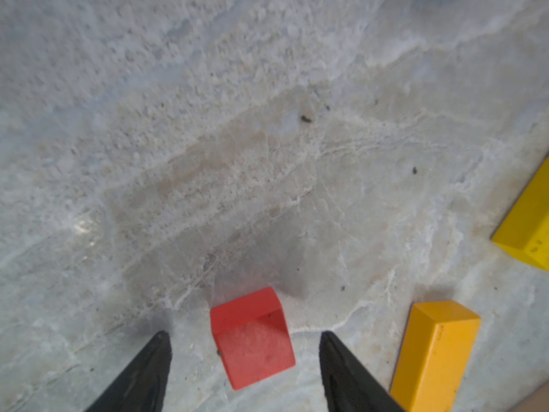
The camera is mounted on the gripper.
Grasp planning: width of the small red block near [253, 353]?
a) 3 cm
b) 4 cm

a)

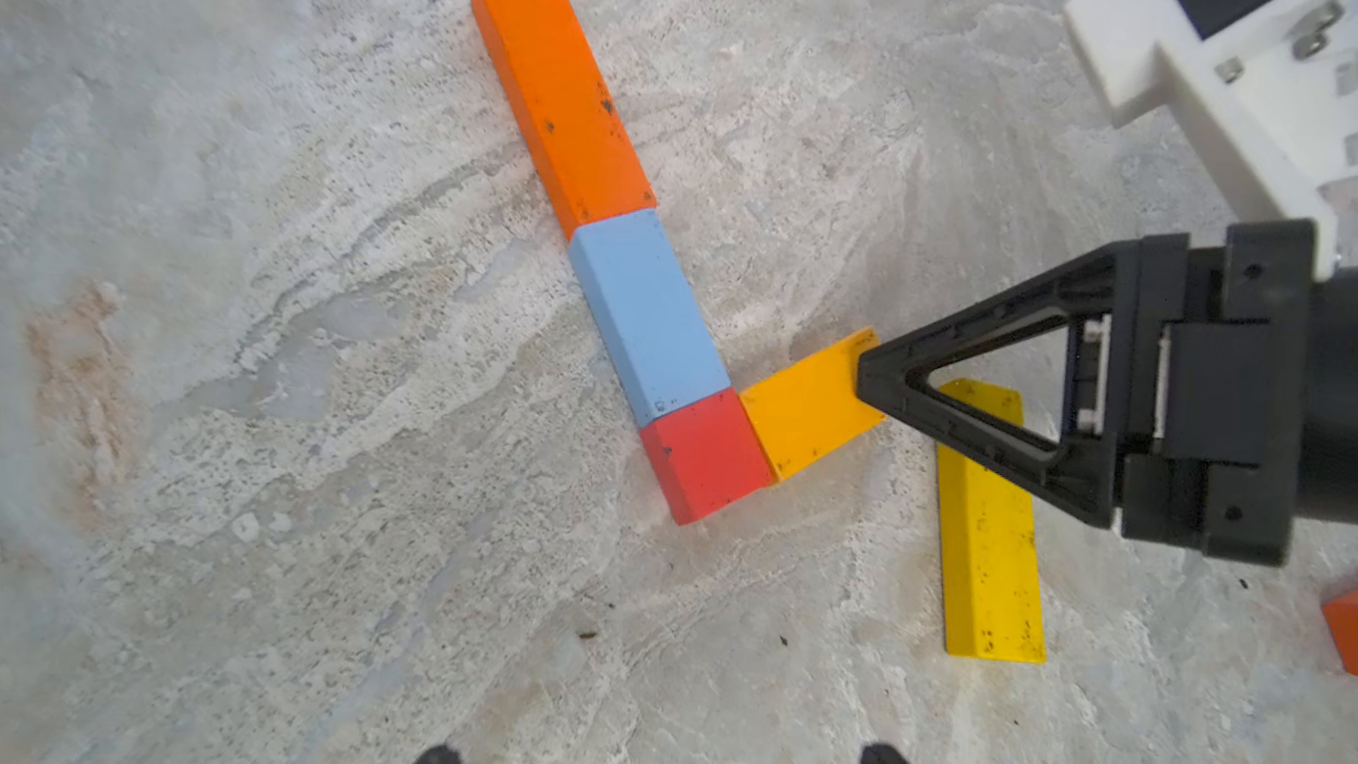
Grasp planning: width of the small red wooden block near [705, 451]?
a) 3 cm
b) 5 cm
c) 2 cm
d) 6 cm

a)

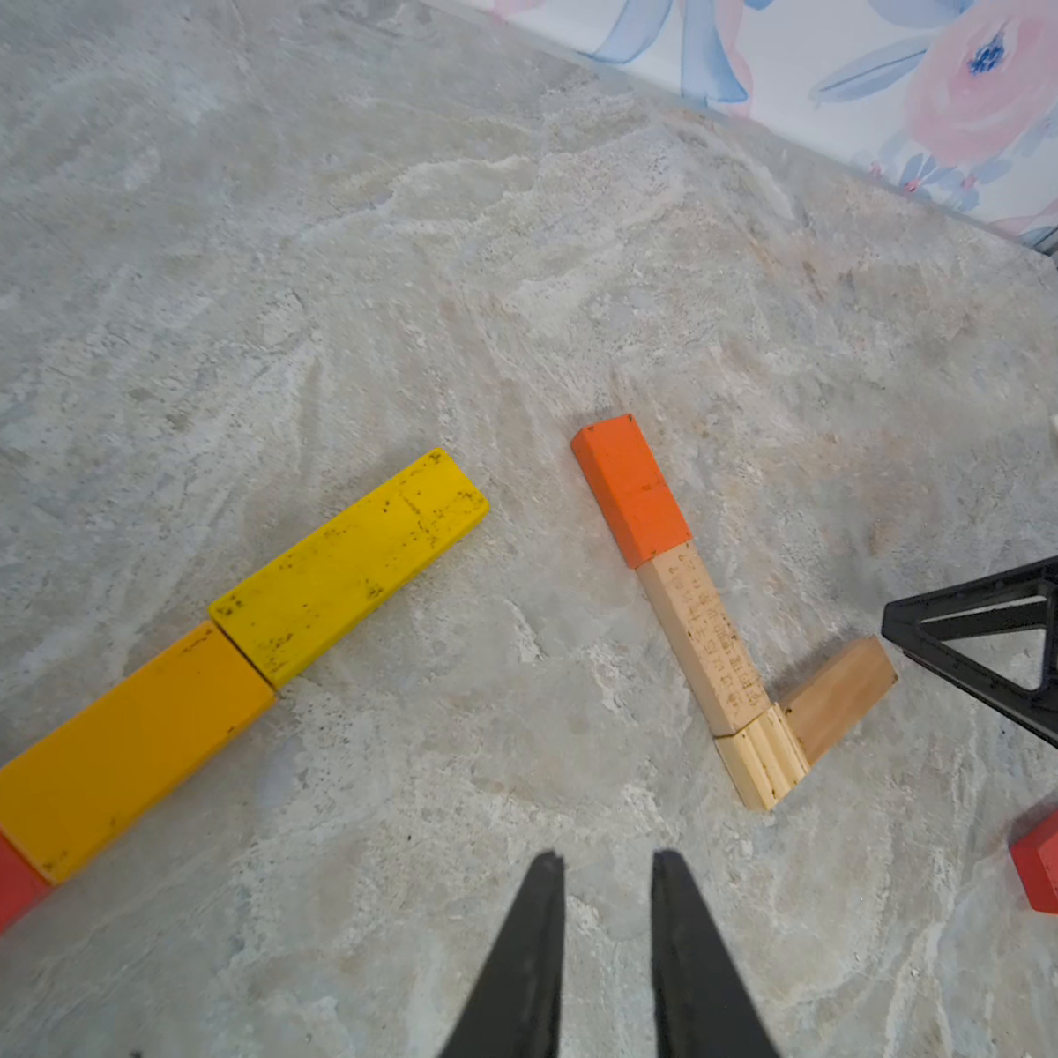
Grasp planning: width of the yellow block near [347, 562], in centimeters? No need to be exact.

3 cm

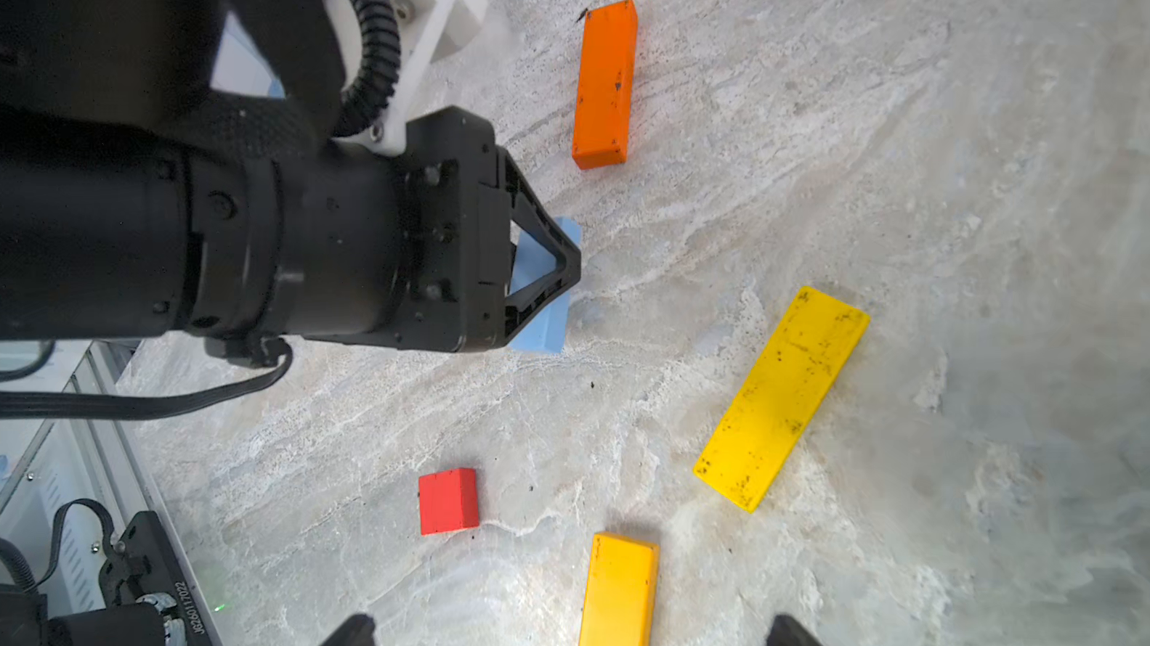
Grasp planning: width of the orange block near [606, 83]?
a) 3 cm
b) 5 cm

a)

